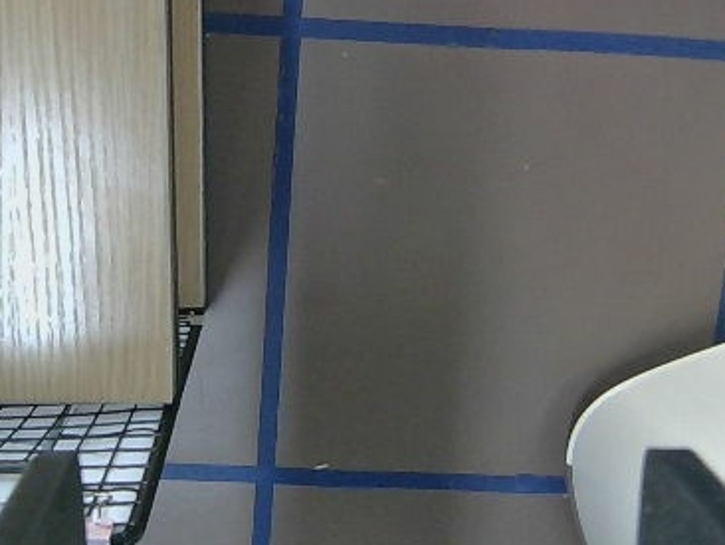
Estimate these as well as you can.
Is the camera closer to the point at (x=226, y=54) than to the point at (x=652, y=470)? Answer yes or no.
No.
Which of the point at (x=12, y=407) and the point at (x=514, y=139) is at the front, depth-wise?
The point at (x=12, y=407).
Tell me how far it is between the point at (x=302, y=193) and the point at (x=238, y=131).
4.5 centimeters.
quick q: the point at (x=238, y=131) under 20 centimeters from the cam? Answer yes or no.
No.
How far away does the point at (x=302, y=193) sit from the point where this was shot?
47.3 centimeters.
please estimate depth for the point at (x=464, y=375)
49.8 centimeters.
